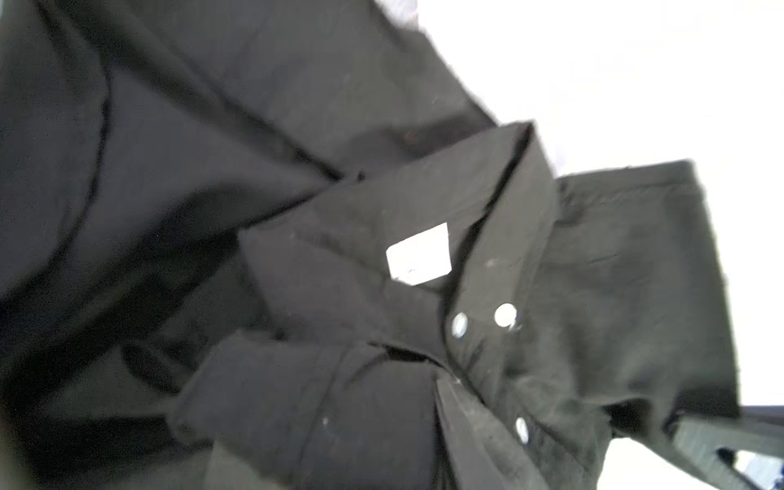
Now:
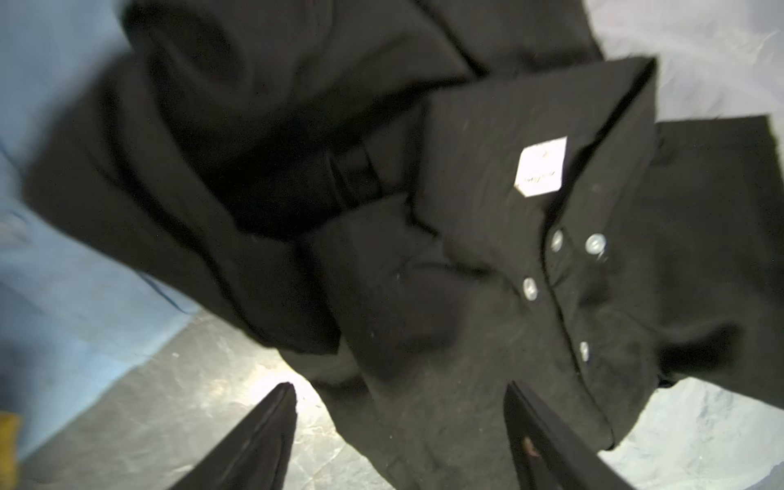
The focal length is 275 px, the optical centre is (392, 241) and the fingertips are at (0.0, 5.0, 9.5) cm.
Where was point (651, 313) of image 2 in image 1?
[570, 382]
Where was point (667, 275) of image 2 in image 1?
[579, 345]
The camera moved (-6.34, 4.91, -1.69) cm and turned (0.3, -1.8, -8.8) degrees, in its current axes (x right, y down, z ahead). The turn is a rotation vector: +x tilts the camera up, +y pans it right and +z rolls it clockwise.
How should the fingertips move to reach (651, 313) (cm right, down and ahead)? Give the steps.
Same point in image 1: (570, 382)
Lens distortion: small
Without the rotation = (570, 382) rotated by (-0.3, 1.8, 8.8) degrees = (558, 414)
Parallax in y = 414 - 313 = 101 px
Pixels from centre = 414 - 241 = 173 px
Depth = (focal length * move down - pixels from centre * move ahead) / parallax = (275 * 4.91 - 173 * (-1.69)) / 101 = (1350.25 - (-292.37)) / 101 = 1642.62 / 101 = 16.3 cm
Right of the camera ~ 15.4 cm
Down from the camera ~ 4.0 cm
From the fingertips = (right, down, depth) - fingertips = (15.4, 4.0, 16.3) - (0.0, 5.0, 9.5) = (15.4, -1.0, 6.8) cm
Between the fingers? no
